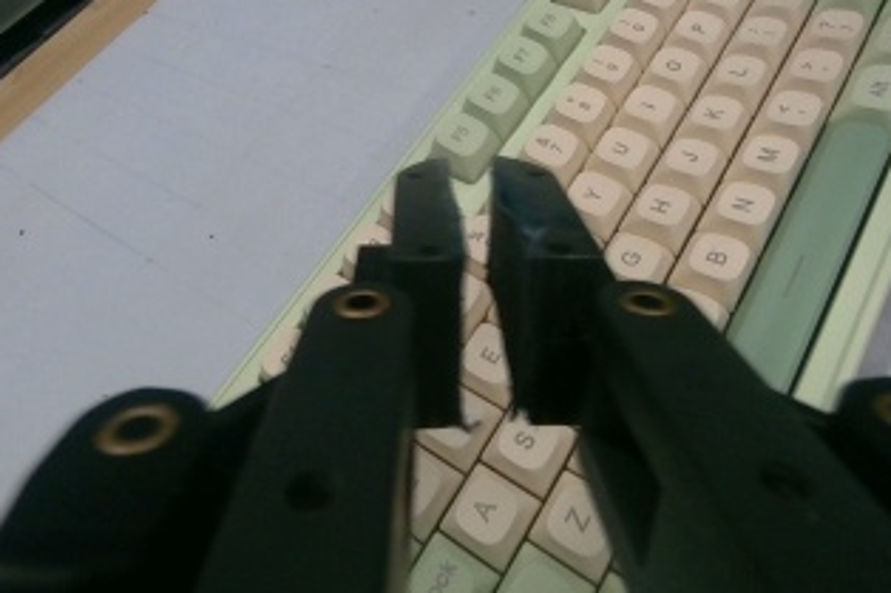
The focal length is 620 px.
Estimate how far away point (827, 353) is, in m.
0.149
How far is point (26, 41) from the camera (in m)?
1.427
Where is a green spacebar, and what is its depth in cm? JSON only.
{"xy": [781, 307], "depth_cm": 15.1}
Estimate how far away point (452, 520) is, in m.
0.142
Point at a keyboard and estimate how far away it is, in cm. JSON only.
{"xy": [727, 69], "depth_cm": 19.2}
